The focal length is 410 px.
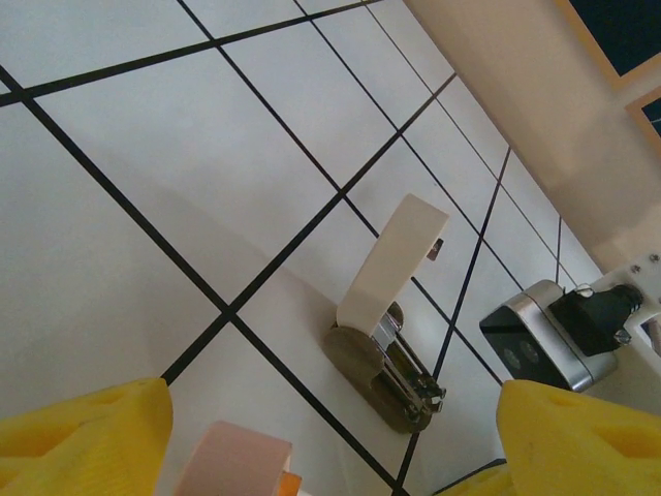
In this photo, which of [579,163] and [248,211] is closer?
[248,211]

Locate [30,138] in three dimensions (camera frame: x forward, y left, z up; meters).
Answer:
(0.130, 0.096, 0.036)

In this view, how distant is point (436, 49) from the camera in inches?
16.67

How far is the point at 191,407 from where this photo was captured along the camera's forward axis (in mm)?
129

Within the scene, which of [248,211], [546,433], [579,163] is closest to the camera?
[546,433]

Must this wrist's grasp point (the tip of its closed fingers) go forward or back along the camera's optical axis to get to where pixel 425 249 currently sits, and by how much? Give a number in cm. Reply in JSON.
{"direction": "forward", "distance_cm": 3.1}

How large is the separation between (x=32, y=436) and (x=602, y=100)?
55.4 cm

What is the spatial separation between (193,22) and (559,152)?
452mm

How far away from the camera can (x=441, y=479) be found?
18.4 cm

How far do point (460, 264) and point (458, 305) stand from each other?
1.32 inches

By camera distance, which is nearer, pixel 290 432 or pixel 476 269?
pixel 290 432

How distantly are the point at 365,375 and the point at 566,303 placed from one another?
0.265 ft

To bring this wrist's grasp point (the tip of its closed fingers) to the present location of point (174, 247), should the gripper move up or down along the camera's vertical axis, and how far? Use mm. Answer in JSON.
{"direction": "up", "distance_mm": 35}

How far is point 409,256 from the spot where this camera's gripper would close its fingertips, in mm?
53

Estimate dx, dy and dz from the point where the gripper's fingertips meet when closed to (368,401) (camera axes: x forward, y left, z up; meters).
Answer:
(0.081, -0.016, -0.031)

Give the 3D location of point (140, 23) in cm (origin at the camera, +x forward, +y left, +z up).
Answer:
(18.0, 8.3, 10.1)

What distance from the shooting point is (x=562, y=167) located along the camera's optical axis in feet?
1.639

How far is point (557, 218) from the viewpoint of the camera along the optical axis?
1.490ft

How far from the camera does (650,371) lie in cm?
13.8

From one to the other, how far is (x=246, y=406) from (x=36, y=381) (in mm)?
62

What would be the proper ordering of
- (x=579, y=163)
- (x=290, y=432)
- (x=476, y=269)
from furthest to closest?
(x=579, y=163) → (x=476, y=269) → (x=290, y=432)

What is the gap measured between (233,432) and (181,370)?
7.1 centimetres

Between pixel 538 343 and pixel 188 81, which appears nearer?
pixel 538 343

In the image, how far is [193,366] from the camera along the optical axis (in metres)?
0.134

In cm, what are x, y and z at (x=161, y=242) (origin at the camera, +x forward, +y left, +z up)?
(14.5, 5.9, 0.3)

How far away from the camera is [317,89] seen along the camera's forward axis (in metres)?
0.249

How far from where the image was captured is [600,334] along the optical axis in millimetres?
142
